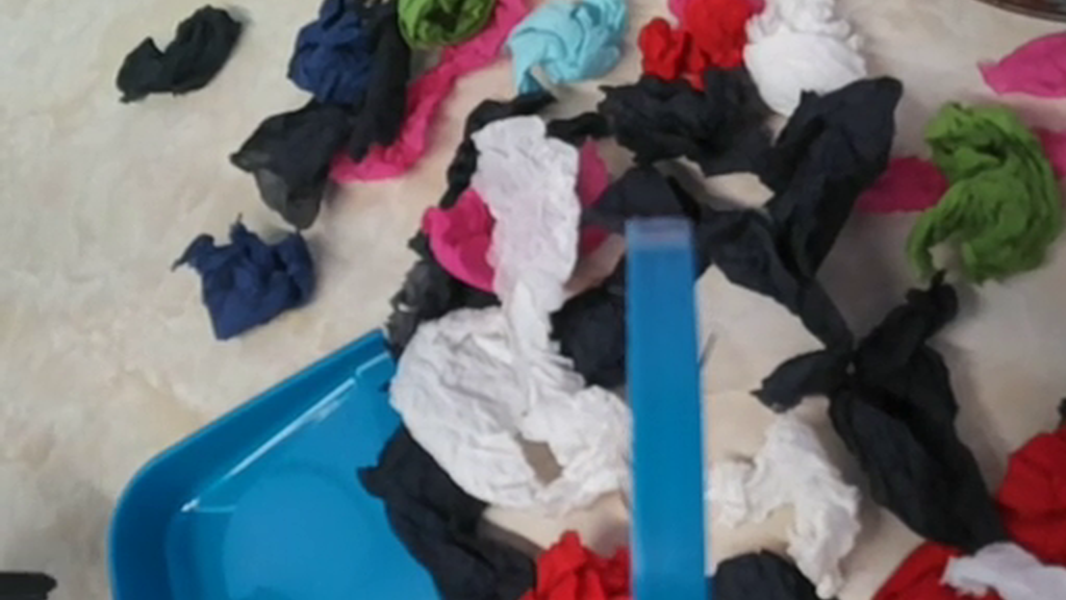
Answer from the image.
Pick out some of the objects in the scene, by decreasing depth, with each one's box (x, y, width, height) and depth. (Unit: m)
- black crumpled paper: [117, 6, 125, 96]; 0.404 m
- pink crumpled paper: [423, 142, 187, 150]; 0.296 m
- white crumpled paper: [708, 415, 152, 183]; 0.275 m
- green crumpled paper: [908, 104, 156, 179]; 0.265 m

